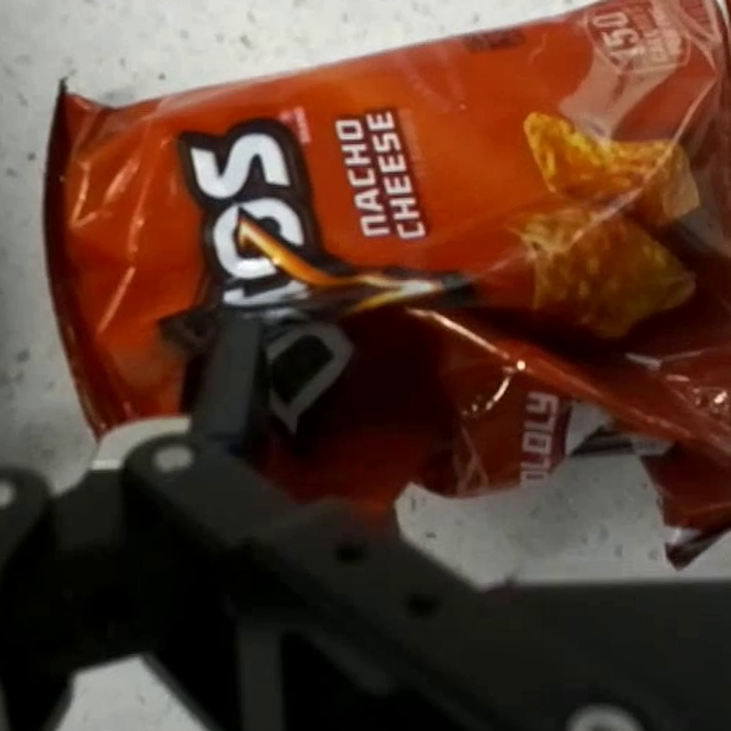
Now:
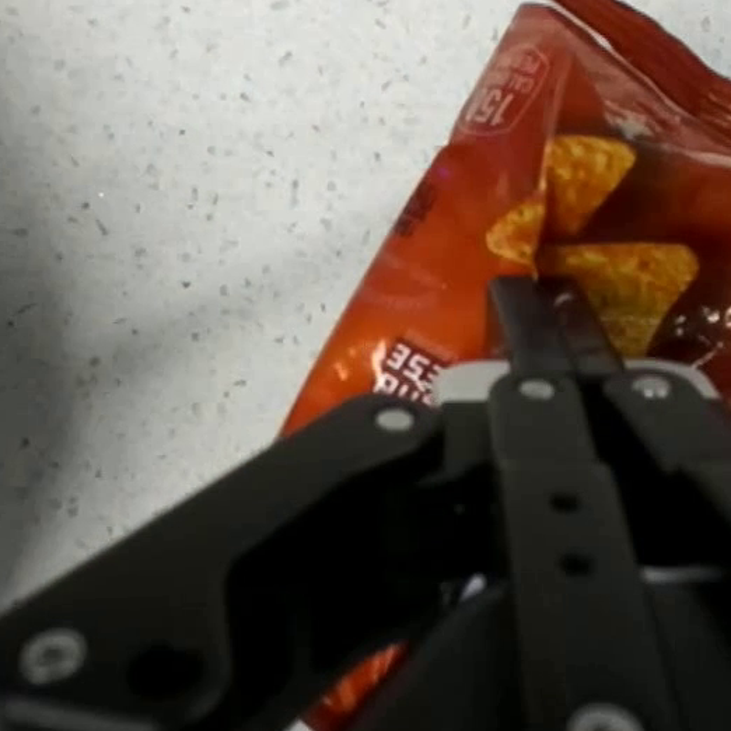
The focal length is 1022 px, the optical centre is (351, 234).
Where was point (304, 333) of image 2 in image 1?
hidden
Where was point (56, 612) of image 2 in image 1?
on the gripper
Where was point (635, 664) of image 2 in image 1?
on the gripper
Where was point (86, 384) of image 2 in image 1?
[10, 383]
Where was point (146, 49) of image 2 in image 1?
out of view
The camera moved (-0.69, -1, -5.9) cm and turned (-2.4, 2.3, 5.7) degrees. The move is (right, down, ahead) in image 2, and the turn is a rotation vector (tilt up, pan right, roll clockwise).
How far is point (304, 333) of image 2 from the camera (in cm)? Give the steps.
Match in image 1: hidden, so can't triangulate
Estimated depth: about 28.2 cm
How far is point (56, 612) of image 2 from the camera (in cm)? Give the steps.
Match in image 1: it moves with the camera, so can't triangulate
Estimated depth: about 8.9 cm
